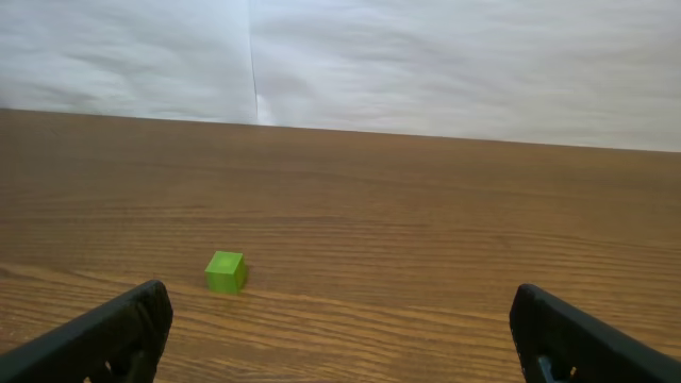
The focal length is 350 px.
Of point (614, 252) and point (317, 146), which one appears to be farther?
point (317, 146)

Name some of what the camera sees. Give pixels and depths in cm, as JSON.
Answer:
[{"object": "white wall", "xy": [447, 64], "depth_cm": 56.4}, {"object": "green cube", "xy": [225, 270], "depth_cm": 30.8}]

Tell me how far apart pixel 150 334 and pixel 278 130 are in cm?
57.5

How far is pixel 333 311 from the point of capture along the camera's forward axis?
0.30 metres

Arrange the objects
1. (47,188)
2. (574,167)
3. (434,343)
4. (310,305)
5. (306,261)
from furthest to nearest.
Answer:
(574,167)
(47,188)
(306,261)
(310,305)
(434,343)

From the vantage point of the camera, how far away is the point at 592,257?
0.37 metres

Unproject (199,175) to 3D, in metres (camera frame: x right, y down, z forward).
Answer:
(-0.201, -0.029, 0.501)

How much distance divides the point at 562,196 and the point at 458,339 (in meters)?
0.30

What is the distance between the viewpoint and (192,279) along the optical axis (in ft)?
1.09

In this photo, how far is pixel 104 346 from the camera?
72 millimetres

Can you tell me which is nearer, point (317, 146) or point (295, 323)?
point (295, 323)

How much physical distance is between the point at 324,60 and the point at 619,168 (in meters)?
0.50

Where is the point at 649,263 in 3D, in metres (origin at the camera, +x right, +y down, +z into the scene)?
(0.325, 0.071, 0.361)

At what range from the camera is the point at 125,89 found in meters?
0.66

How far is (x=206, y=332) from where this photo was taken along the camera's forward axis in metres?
0.28

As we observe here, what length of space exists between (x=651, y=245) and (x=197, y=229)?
0.51 metres

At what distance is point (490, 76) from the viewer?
56.6cm

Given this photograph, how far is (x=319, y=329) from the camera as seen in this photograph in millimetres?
287
